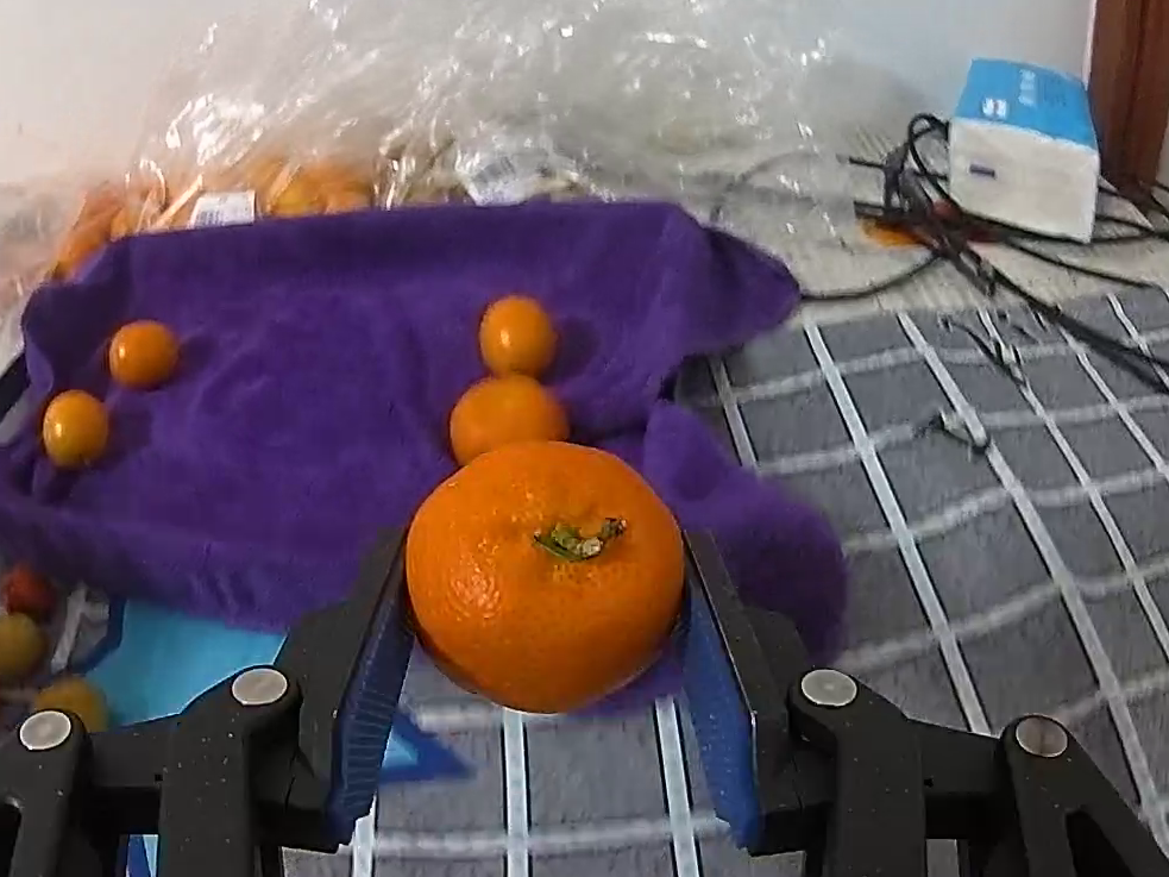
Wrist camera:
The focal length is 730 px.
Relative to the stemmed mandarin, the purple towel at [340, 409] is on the left in the image.
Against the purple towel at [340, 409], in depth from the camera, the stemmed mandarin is closer.
